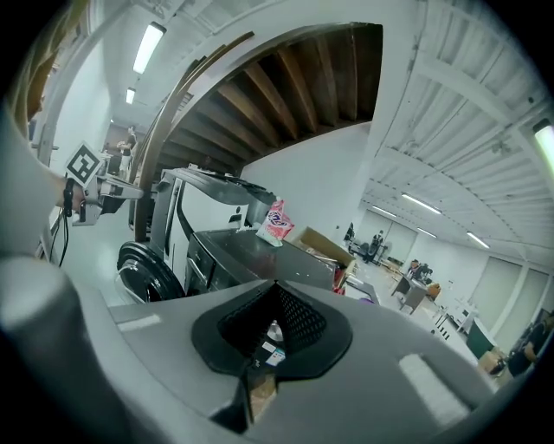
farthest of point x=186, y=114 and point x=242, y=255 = point x=186, y=114
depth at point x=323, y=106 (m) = 1.149
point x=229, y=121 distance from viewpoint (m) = 1.193
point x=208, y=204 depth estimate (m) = 0.708
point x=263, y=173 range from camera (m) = 1.980
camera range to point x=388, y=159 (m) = 1.931
